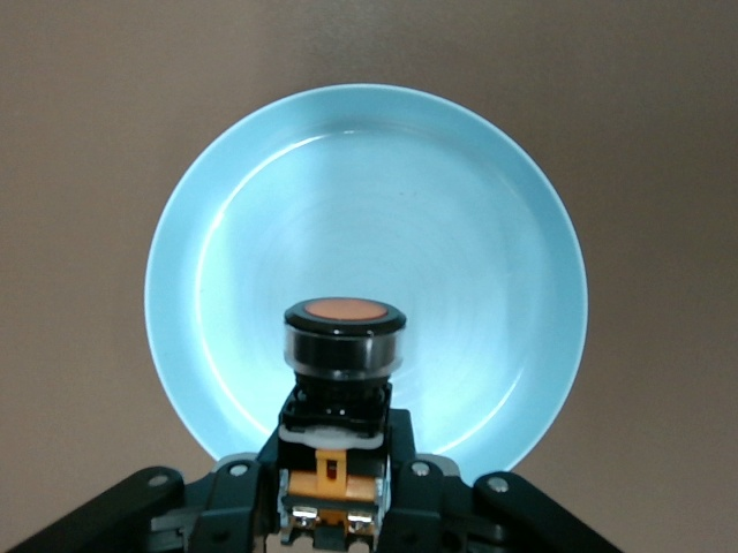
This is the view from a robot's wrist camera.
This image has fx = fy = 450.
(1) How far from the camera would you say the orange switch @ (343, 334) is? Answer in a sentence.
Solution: Relative to the camera, the orange switch @ (343, 334) sits at a depth of 11.5 cm.
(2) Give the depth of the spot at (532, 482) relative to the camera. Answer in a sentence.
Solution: The camera sees the spot at (532, 482) at a depth of 21.1 cm.
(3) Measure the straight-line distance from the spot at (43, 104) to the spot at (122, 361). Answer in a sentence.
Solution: The spot at (122, 361) lies at a distance from the spot at (43, 104) of about 12.3 cm.
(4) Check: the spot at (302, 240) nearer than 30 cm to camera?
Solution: yep
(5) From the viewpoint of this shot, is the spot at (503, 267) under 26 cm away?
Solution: yep
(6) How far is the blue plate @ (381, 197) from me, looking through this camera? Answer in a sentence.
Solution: Looking through the camera, the blue plate @ (381, 197) is about 19.0 cm away.
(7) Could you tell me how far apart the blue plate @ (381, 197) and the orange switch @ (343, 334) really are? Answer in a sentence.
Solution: The 3D distance between the blue plate @ (381, 197) and the orange switch @ (343, 334) comes to 9.1 cm.
